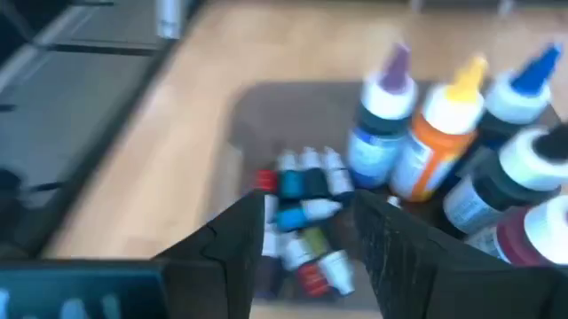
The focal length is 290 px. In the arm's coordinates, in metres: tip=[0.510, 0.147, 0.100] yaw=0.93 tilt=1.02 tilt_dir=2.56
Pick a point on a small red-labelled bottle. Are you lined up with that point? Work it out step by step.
Small red-labelled bottle: pixel (525, 240)
Going straight down, the gripper lands at: (312, 270)
Error right in the image ~ 0.088 m
Error up in the image ~ -0.007 m (measured in the arm's xy plane; from this camera angle, the point appears above the landing spot)
Image right, in the arm's axes = (cos(yaw), sin(yaw)) = (cos(0.93), sin(0.93)) = (0.598, 0.802)
Image up, in the arm's axes = (-sin(yaw), cos(yaw)) = (-0.802, 0.598)
Move = error right * image right + error up * image up = 0.088 * (0.598, 0.802) + (-0.007) * (-0.802, 0.598) = (0.058, 0.066) m
Goal = tip + move = (0.510, 0.147) + (0.058, 0.066) = (0.568, 0.213) m
Distance to move = sqrt(0.058**2 + 0.066**2) = 0.088 m
Lined up (within 0.02 m)? 0.088 >= 0.02, so no
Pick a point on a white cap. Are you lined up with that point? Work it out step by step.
White cap: pixel (547, 216)
Going straight down, the gripper lands at: (312, 270)
Error right in the image ~ 0.091 m
Error up in the image ~ -0.002 m
Image right, in the arm's axes = (cos(yaw), sin(yaw)) = (cos(0.93), sin(0.93)) = (0.598, 0.802)
Image up, in the arm's axes = (-sin(yaw), cos(yaw)) = (-0.802, 0.598)
Move = error right * image right + error up * image up = 0.091 * (0.598, 0.802) + (-0.002) * (-0.802, 0.598) = (0.056, 0.072) m
Goal = tip + move = (0.510, 0.147) + (0.056, 0.072) = (0.566, 0.219) m
Distance to move = sqrt(0.056**2 + 0.072**2) = 0.091 m
Lined up (within 0.02 m)? 0.091 >= 0.02, so no
